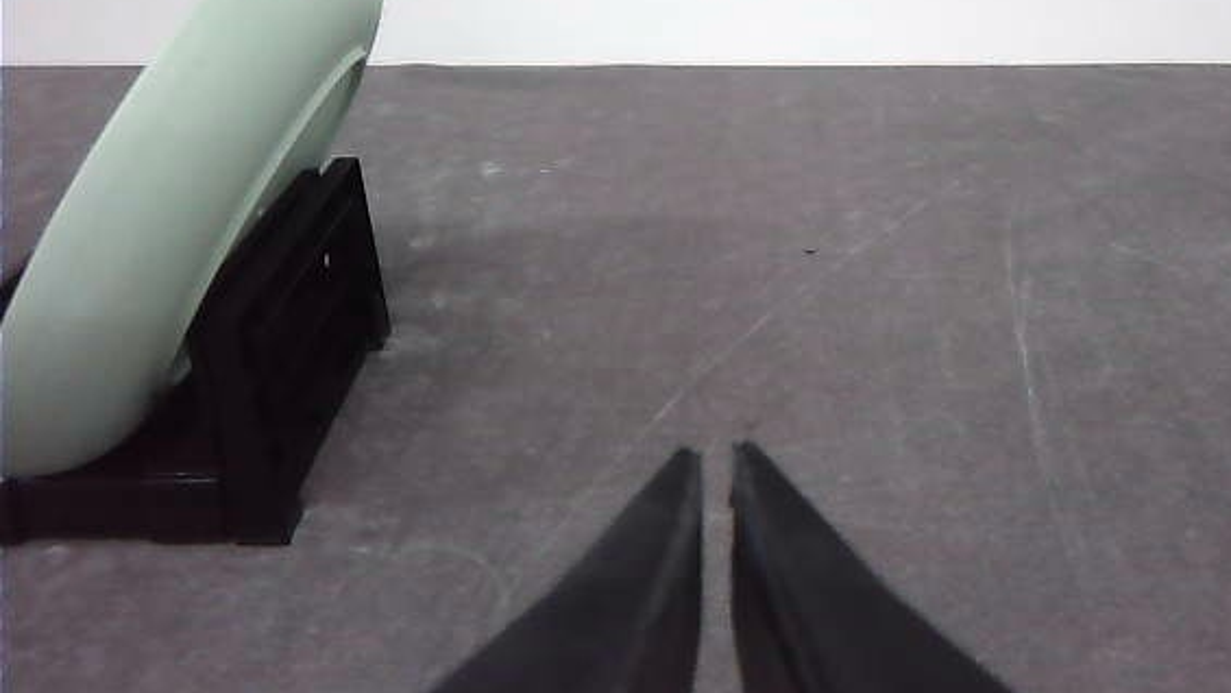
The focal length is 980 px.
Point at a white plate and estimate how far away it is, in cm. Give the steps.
Position in the image: (240, 105)
Endpoints: (101, 137), (241, 234)
Apparent size = √((241 - 101)² + (234 - 137)²) = 170 px
Actual size ≈ 4.0 cm
Distance from the camera = focal length × actual size / apparent size = 980 × 4.0 / 170 = 23.1 cm
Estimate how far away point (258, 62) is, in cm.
24.2
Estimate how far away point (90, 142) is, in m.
0.57
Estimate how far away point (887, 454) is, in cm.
33.6
